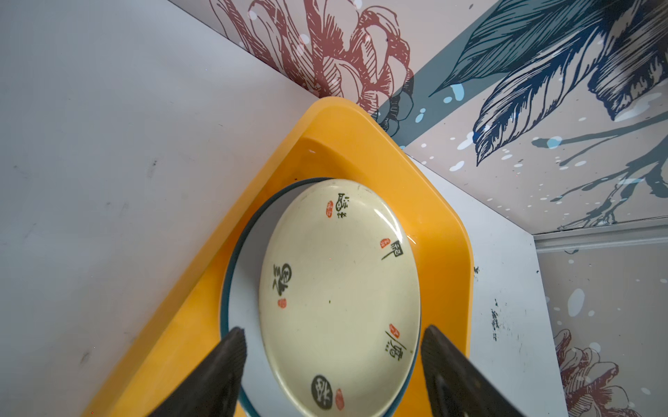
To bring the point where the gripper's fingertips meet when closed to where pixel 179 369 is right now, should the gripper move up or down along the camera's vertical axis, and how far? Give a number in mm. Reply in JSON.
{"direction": "down", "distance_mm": 52}

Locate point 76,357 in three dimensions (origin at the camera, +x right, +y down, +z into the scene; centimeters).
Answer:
(-14.5, 8.2, 13.3)

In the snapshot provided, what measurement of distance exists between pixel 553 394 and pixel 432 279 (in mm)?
467

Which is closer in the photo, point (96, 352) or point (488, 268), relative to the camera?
point (96, 352)

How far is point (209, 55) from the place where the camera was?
0.738 ft

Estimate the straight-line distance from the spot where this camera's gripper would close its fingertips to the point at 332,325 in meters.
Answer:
0.076

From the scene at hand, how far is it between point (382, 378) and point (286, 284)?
0.339 feet

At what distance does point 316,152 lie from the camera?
9.63 inches

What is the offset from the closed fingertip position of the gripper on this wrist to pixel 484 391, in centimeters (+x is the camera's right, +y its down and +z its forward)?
(4.1, -0.4, -3.1)

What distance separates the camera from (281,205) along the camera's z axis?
167 mm

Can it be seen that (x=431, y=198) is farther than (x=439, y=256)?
No

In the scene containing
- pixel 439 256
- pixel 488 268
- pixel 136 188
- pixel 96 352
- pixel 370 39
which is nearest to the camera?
pixel 96 352

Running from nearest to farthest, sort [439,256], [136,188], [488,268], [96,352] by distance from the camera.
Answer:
[96,352], [136,188], [439,256], [488,268]

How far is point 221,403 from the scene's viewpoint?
0.079 meters

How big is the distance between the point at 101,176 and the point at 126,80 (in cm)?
7.5

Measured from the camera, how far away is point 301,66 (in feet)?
0.920

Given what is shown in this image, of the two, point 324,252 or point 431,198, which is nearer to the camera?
point 324,252

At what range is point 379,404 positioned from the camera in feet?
0.527

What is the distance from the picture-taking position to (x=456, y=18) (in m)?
0.227

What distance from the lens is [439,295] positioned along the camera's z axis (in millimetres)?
278

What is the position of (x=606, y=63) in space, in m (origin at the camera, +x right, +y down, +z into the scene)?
(0.292, -0.140, 0.250)

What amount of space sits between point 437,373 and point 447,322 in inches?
8.21

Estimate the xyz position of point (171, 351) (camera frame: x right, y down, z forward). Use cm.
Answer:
(-10.6, 9.1, 15.4)

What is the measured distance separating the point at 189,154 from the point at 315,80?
176 mm

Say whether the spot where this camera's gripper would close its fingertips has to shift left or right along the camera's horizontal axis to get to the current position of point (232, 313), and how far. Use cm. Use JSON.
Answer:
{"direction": "left", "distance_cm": 5.6}

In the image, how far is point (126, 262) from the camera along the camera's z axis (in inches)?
6.13

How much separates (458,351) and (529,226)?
0.725 m
